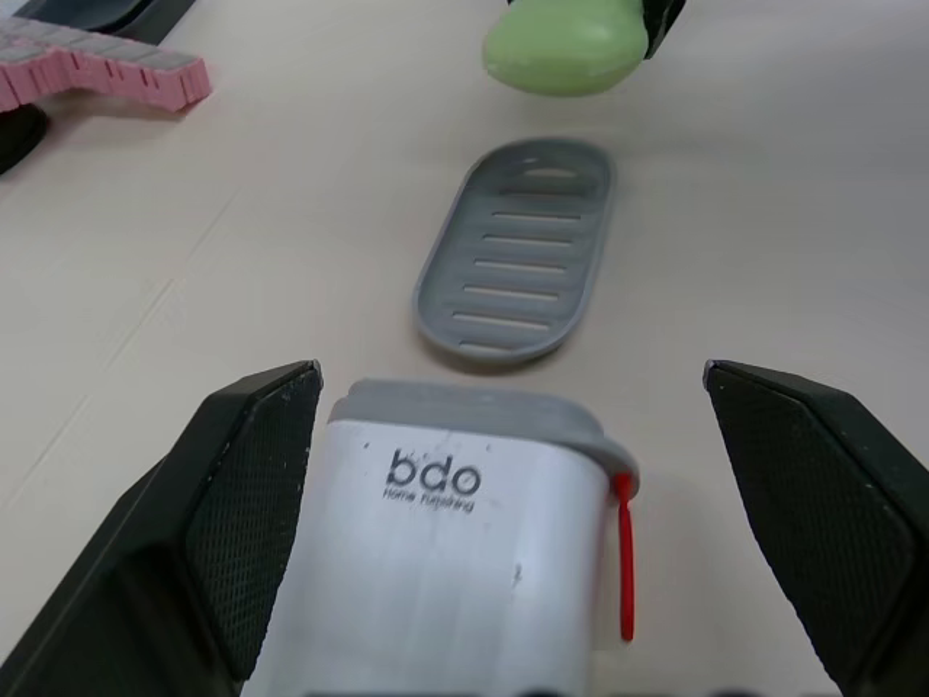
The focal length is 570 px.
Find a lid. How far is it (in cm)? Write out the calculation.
Location: (475, 410)
Edge pixels: (352, 387), (629, 453)
Apparent size = sqrt((629 - 352)**2 + (453 - 387)**2) = 285 px
Actual size ~ 6.4 cm
Distance = focal length * actual size / apparent size = 570 * 6.4 / 285 = 12.8 cm
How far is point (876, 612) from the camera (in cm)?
6.2
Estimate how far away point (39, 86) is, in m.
0.27
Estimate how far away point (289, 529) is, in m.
0.09
